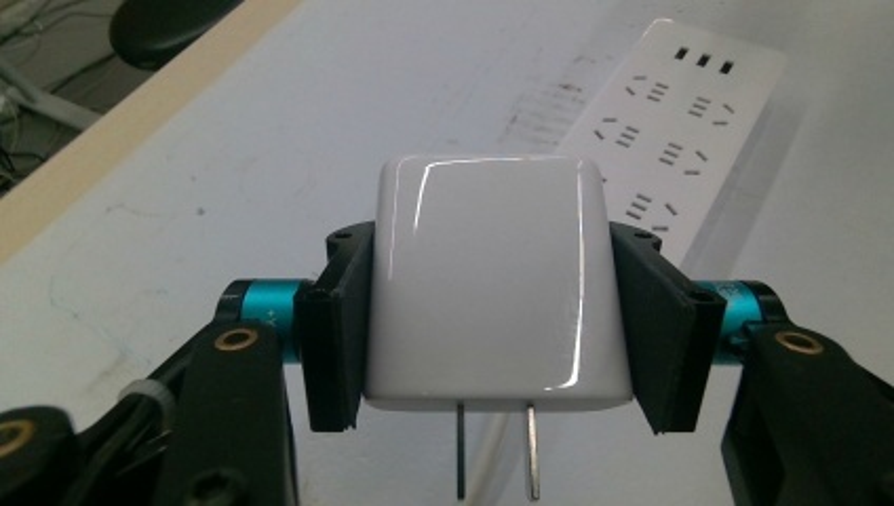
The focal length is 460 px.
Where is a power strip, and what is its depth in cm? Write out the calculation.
Pixel: (663, 127)
Opposite edges: (604, 90), (733, 161)
Apparent span = √((733 − 604)² + (161 − 90)²) = 147 px
Real span ≈ 8.6 cm
Distance from the camera = focal length × real span / apparent span = 460 × 8.6 / 147 = 26.9 cm
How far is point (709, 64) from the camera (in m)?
0.29
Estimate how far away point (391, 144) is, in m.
0.32
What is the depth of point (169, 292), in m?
0.27
